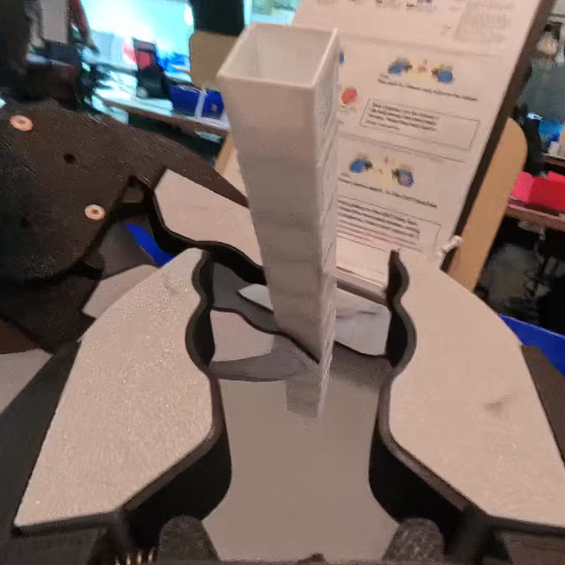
Guess how far the surface at <359, 7> is from the lens. Report lengths in mm. Answer: 563 millimeters from the camera.
So how far away from us is the surface at <559, 305> in this picture? Report lengths in mm. Answer: The depth is 1932 millimeters.
Which one is closer up, the surface at <164, 501> or the surface at <383, 338>? Answer: The surface at <164, 501>.
What's the distance between the surface at <383, 338> and the surface at <510, 371>? Report lengths in mm. Answer: 511 millimeters or so.
The surface at <385, 438> further away than the surface at <318, 135>? Answer yes or no. Answer: no
Distance of the surface at <510, 371> from the lens? Report lengths in mm. Answer: Maybe 83 millimeters.
how far between the surface at <318, 135> and the surface at <559, 305>
Report lengths in mm. Answer: They're about 2200 millimeters apart.
What is the distance between the surface at <359, 7> and the surface at <385, 438>, measured point to point? Report lengths in mm. Answer: roughly 618 millimeters
